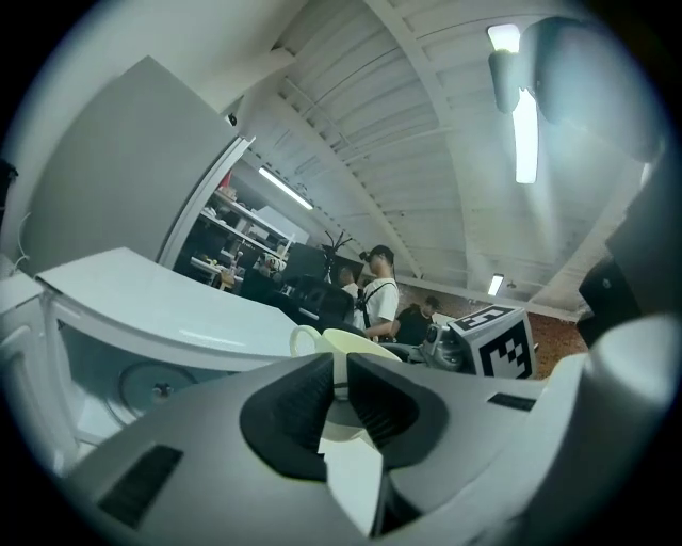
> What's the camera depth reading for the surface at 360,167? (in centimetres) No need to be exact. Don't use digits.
two hundred eleven centimetres
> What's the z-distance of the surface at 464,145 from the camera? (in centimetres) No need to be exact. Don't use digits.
one hundred thirteen centimetres
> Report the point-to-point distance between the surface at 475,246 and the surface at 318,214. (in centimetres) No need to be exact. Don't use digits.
three hundred forty-seven centimetres
